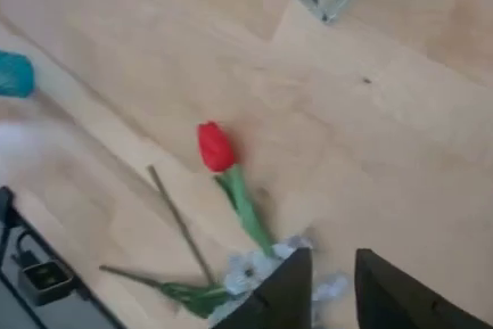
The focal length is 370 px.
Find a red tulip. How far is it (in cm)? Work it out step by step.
Pixel: (214, 145)
Edges: (205, 123), (224, 170)
Size in pixels = sqrt((224 - 205)**2 + (170 - 123)**2) = 51 px
Actual size ~ 4.5 cm
Distance from the camera = focal length * actual size / size in pixels = 370 * 4.5 / 51 = 32.6 cm
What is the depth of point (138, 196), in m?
0.405
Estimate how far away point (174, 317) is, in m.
0.407
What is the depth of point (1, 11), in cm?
46.4
